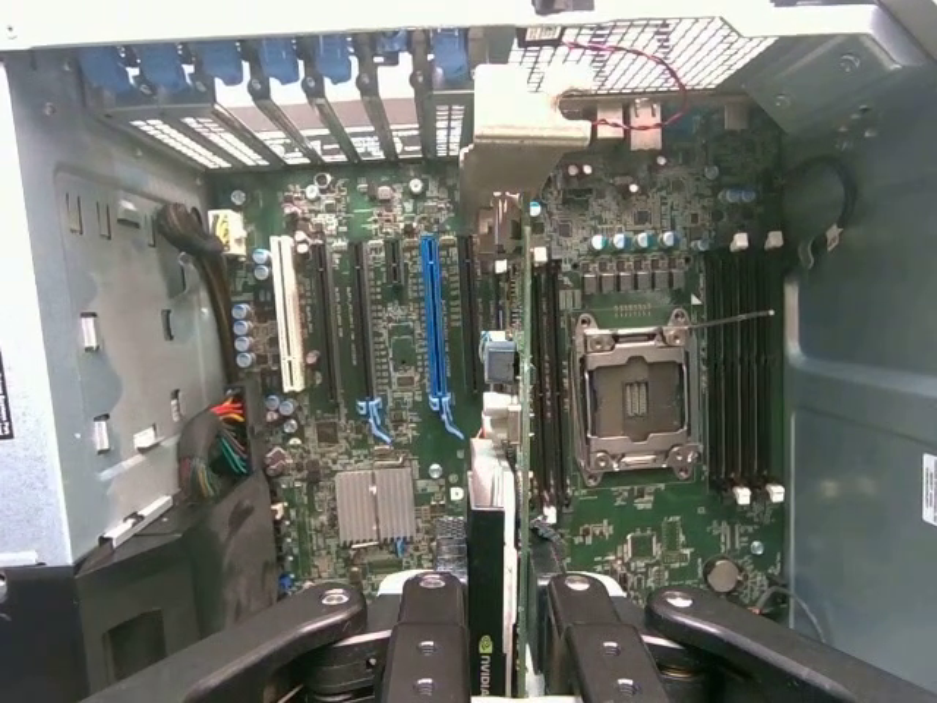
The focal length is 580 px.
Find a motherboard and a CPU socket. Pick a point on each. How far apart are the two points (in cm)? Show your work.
Motherboard: pixel (593, 321), depth: about 33.5 cm
CPU socket: pixel (630, 396), depth: about 33.9 cm
Offset in the image plane: about 4.9 cm
Depth offset = 33.9 - 33.5 = 0.4 cm
Total distance = sqrt(offset in the image plane^2 + depth offset^2) = sqrt(4.9^2 + 0.4^2) = 4.9 cm
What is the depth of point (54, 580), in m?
0.19
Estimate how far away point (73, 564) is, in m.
0.19
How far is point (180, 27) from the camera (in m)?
0.17
